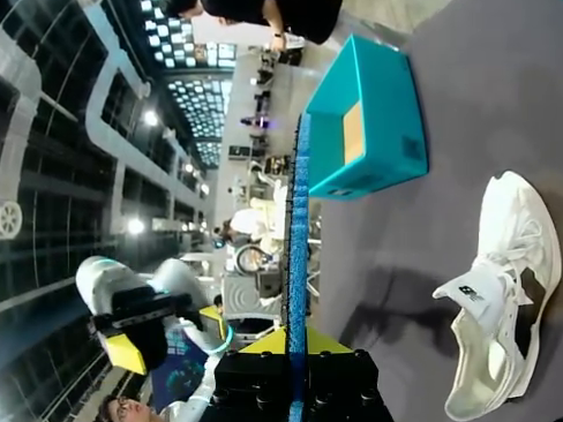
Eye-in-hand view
I'm wondering how far the surface at column 376, row 329 is from the surface at column 167, row 220. [m] -> ~7.57 meters.
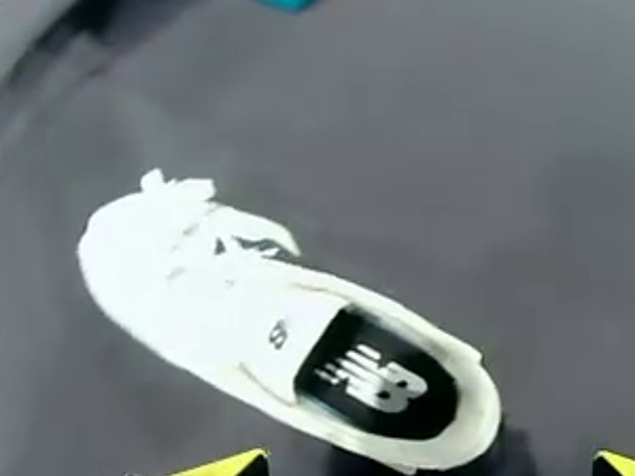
I'm wondering how far the surface at column 119, row 398 is from the surface at column 442, row 302. [m] -> ~0.25 meters.
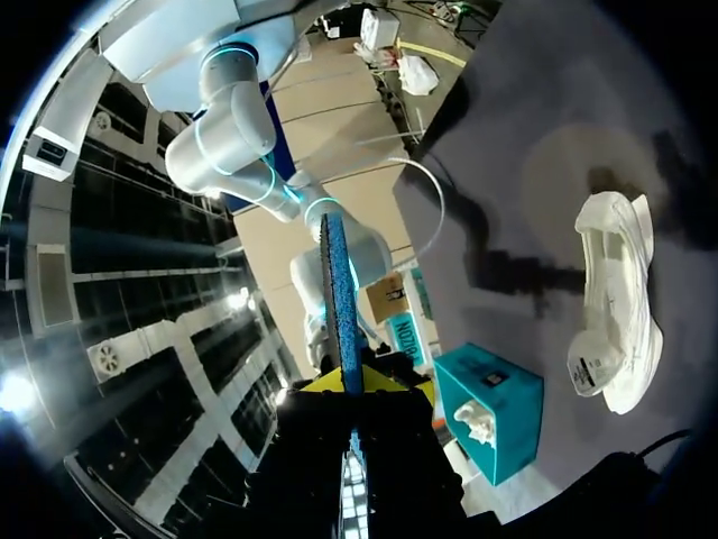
I'm wondering how far the surface at column 527, row 349 is from the surface at column 240, row 453. [m] -> ~6.65 meters.
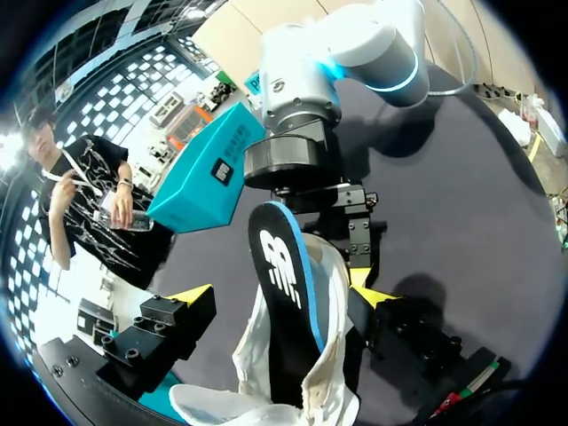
I'm wondering how far the surface at column 343, row 306 is from the surface at column 256, row 287. [m] -> ~0.19 meters.
